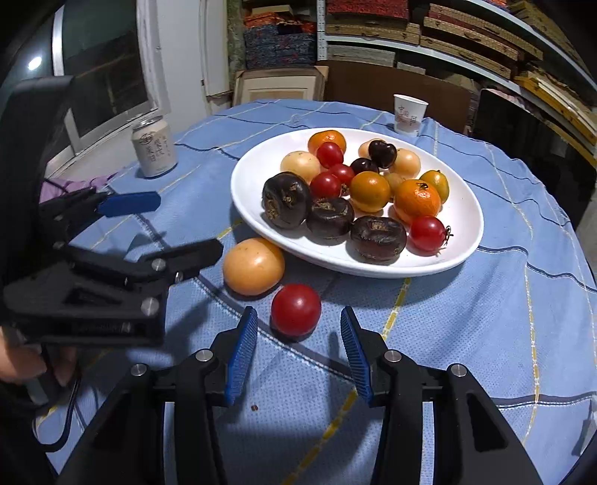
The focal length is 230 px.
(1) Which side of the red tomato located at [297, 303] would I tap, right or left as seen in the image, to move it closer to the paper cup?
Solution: left
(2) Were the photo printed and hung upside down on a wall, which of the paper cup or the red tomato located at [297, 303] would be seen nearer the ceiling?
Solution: the red tomato
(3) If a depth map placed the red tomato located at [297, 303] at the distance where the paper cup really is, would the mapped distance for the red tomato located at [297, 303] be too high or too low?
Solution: too high
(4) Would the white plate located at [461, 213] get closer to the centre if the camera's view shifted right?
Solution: yes
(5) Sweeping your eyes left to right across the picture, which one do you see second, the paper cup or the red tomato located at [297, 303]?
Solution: the paper cup
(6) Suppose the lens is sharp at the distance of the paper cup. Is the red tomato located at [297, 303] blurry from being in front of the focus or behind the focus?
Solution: in front of the focus
